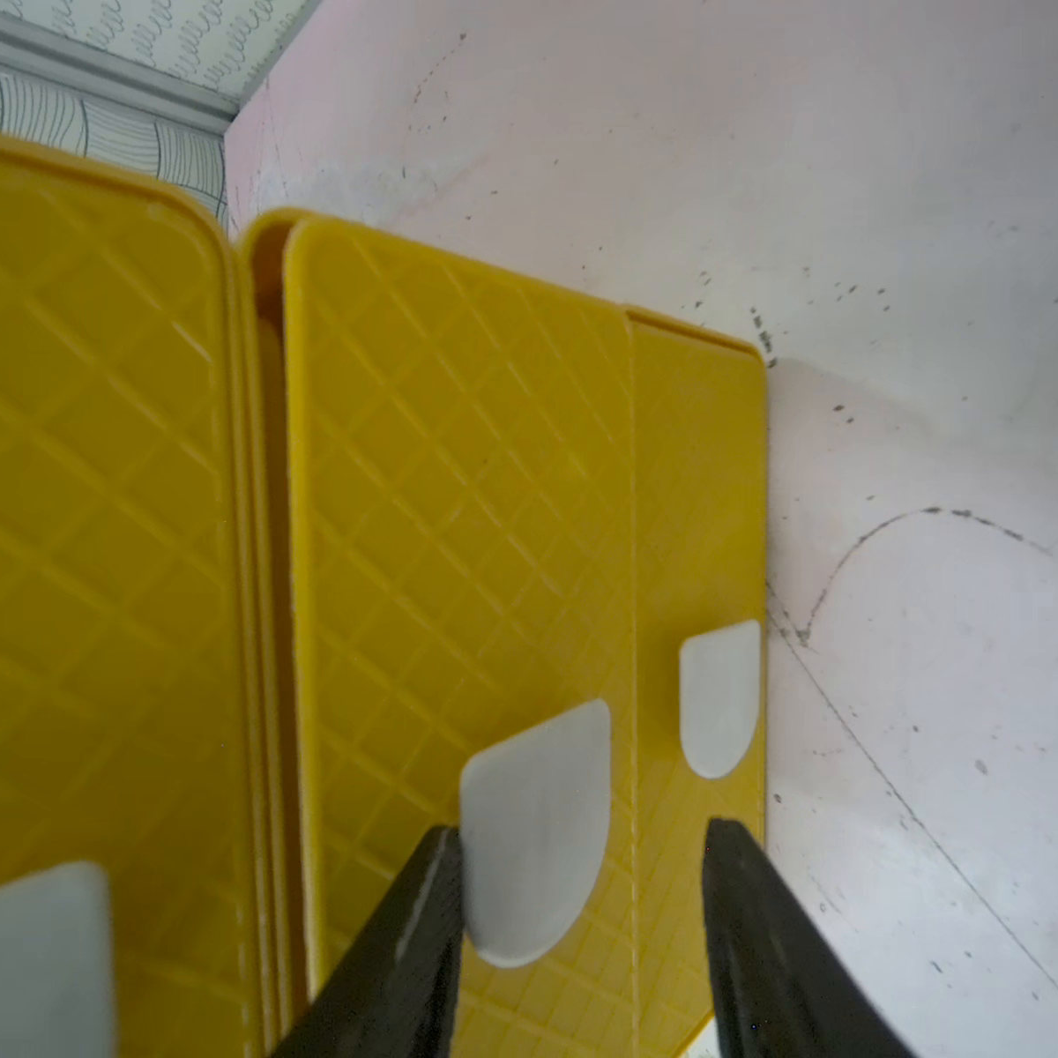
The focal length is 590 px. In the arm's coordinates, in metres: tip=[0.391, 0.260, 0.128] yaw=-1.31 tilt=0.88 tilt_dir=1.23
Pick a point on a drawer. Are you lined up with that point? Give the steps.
Drawer: pixel (455, 503)
Where the gripper would land if lowered straight down: (856, 700)
Offset right in the image ≈ -0.019 m
Offset up in the image ≈ 0.053 m
Image right, in the arm's axes = (cos(yaw), sin(yaw)) = (cos(-1.31), sin(-1.31)) = (0.258, -0.966)
Image up, in the arm's axes = (-sin(yaw), cos(yaw)) = (0.966, 0.258)
Move = offset right · image right + offset up · image up = -0.019 · (0.258, -0.966) + 0.053 · (0.966, 0.258) = (0.046, 0.032) m
New position = tip + move = (0.391, 0.260) + (0.046, 0.032) = (0.437, 0.292) m
Length of the move = √(0.046² + 0.032²) = 0.056 m
Lined up (within 0.02 m)? 0.056 ≥ 0.02, so no
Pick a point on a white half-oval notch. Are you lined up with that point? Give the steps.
White half-oval notch: pixel (538, 824)
Where the gripper would land if lowered straight down: (856, 700)
Offset right in the image ≈ -0.014 m
Offset up in the image ≈ -0.001 m
Image right, in the arm's axes = (cos(yaw), sin(yaw)) = (cos(-1.31), sin(-1.31)) = (0.258, -0.966)
Image up, in the arm's axes = (-sin(yaw), cos(yaw)) = (0.966, 0.258)
Move = offset right · image right + offset up · image up = -0.014 · (0.258, -0.966) + (-0.001) · (0.966, 0.258) = (-0.005, 0.013) m
New position = tip + move = (0.391, 0.260) + (-0.005, 0.013) = (0.386, 0.273) m
Length of the move = √((-0.005)² + 0.013²) = 0.014 m
Lined up (within 0.02 m)? 0.014 < 0.02, so yes
